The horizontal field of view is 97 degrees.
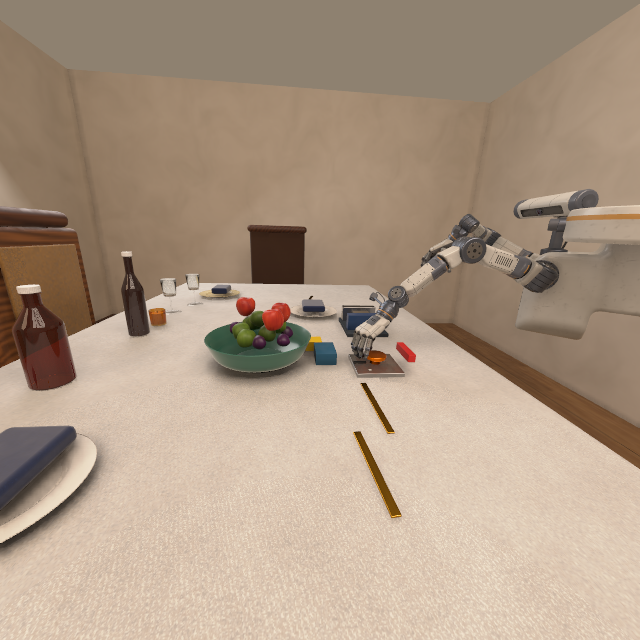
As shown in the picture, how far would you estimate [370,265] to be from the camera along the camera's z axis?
3.75m

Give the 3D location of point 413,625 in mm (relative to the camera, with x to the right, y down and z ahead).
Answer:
(105, 341, 317)

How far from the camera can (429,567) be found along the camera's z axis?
1.226 feet

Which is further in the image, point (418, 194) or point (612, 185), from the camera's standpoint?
point (418, 194)

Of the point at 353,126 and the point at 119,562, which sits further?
the point at 353,126

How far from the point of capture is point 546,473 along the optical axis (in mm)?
531

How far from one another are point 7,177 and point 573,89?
15.284ft

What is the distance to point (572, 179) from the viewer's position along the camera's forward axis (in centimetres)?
234.0

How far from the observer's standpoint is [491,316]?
10.795 ft

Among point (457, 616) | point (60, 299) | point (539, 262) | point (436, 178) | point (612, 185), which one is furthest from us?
point (436, 178)

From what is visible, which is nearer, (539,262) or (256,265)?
(539,262)

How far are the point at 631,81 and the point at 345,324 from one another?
2660 mm

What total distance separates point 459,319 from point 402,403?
362.1 centimetres

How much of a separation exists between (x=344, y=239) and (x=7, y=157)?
10.296 feet

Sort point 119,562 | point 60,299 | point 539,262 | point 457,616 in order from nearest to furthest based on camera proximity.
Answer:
point 457,616 → point 119,562 → point 539,262 → point 60,299

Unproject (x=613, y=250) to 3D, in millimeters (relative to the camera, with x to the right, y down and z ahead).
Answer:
(904, -214, 875)

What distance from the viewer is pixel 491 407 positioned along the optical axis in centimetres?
73.5

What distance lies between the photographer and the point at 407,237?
3.68 metres

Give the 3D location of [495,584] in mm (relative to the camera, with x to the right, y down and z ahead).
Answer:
(221, 333, 357)

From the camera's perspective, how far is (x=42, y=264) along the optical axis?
4.312 feet

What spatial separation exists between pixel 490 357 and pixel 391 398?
2.70m

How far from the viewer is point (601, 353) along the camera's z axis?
211.7 cm

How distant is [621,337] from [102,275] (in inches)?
196.59
